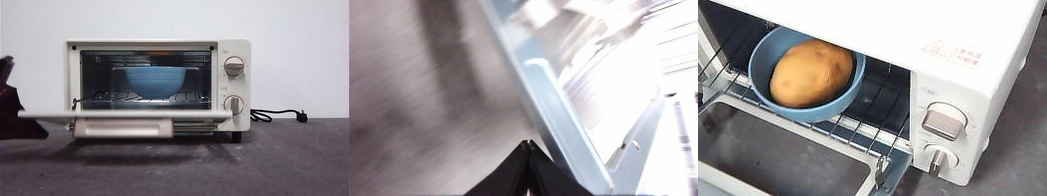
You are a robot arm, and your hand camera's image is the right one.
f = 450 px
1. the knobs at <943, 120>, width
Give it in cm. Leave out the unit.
3.5
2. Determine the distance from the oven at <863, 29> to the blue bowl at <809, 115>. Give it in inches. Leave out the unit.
3.7
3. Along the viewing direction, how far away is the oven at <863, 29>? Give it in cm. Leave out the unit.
38.1
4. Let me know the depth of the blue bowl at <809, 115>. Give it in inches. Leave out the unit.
16.6
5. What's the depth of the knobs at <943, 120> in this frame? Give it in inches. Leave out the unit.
15.2
